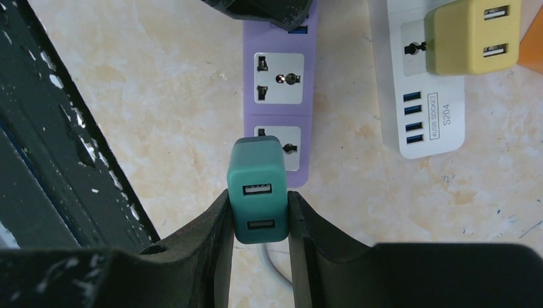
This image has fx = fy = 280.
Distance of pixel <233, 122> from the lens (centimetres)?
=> About 22.9 centimetres.
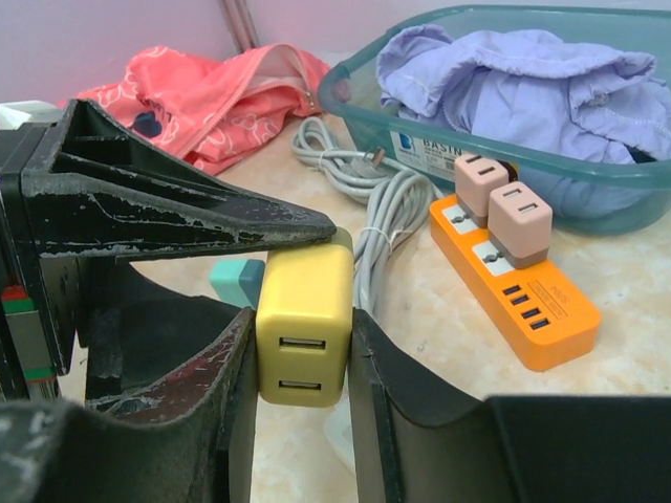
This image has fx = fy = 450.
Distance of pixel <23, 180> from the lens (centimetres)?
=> About 10.1 centimetres.
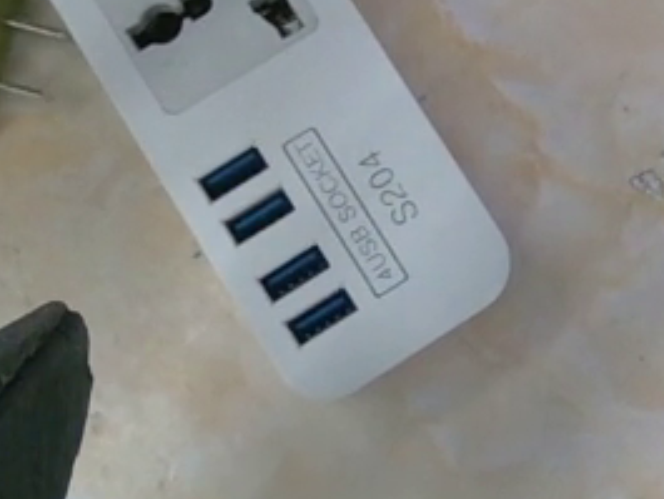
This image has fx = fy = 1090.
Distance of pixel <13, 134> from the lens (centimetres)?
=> About 23.7 centimetres.
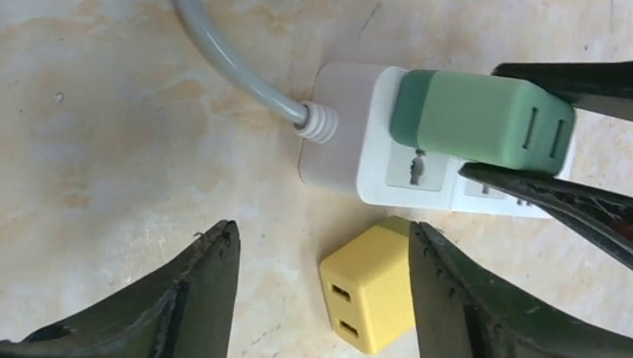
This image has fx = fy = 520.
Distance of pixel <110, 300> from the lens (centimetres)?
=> About 9.1 centimetres.
